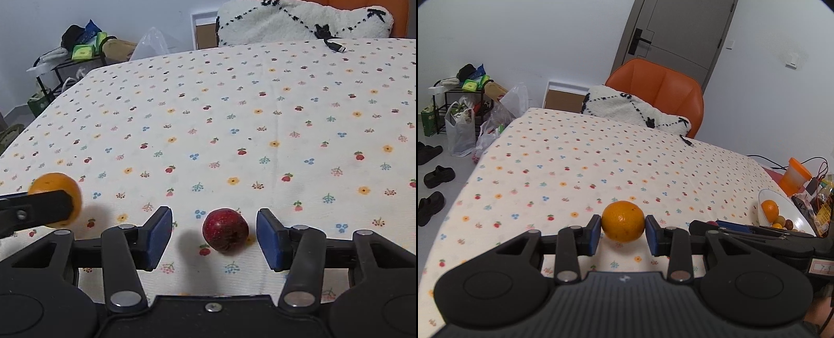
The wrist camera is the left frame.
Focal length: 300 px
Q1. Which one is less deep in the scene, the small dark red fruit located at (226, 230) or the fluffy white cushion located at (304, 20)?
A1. Going with the small dark red fruit.

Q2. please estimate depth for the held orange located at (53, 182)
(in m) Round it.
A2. Looks like 0.17 m.

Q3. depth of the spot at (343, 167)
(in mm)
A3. Roughly 189 mm from the viewpoint.

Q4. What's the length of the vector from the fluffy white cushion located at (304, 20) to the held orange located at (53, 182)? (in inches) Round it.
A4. Straight line: 27 in.

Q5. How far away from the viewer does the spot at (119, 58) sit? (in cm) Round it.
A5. Estimated at 158 cm.

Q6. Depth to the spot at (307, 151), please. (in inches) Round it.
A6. The depth is 8 in.

